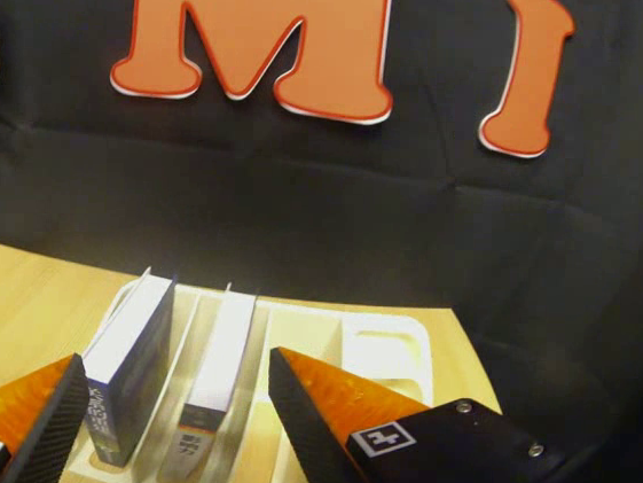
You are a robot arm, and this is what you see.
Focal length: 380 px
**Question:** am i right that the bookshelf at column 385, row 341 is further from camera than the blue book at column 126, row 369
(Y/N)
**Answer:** Y

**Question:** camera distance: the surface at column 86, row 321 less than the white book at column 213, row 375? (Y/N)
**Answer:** N

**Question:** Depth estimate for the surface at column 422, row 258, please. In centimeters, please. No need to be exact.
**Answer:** 64

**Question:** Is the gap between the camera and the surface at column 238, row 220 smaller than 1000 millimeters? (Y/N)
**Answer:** Y

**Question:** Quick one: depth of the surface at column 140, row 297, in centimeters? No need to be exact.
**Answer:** 28

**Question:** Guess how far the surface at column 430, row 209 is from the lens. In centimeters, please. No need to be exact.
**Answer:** 57

